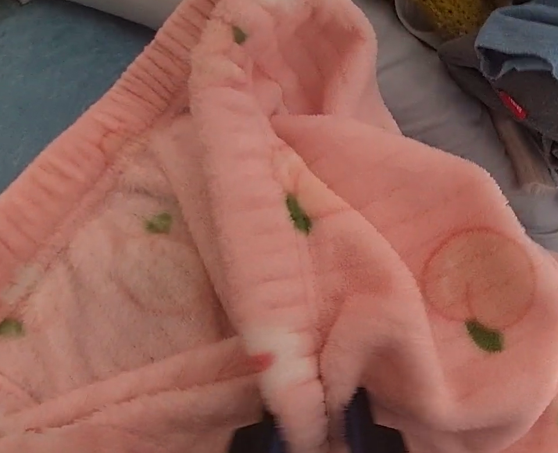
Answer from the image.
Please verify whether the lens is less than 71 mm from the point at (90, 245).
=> no
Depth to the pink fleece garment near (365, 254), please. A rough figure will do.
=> approx. 10 cm
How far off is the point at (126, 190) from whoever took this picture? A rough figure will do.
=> approx. 14 cm
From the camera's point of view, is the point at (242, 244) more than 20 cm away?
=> no
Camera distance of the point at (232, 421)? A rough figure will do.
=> approx. 10 cm
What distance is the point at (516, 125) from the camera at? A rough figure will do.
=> approx. 20 cm
